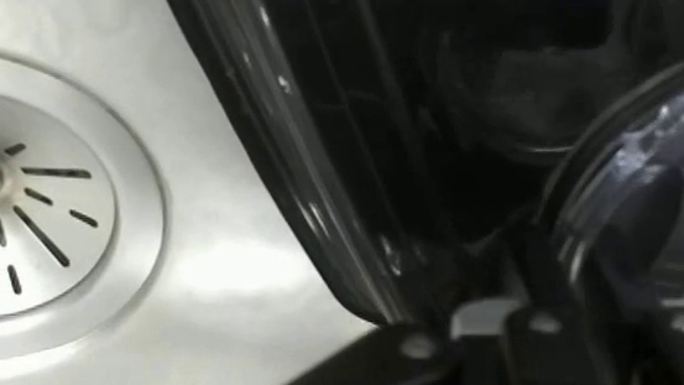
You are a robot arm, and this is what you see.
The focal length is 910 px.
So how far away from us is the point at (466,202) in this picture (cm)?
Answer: 21.3 centimeters
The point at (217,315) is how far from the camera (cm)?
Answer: 30.2 centimeters
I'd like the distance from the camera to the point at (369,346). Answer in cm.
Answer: 12.1 centimeters
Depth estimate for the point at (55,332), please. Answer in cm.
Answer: 29.5 centimeters
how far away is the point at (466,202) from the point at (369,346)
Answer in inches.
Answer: 3.8 inches
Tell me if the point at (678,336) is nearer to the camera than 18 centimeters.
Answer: Yes
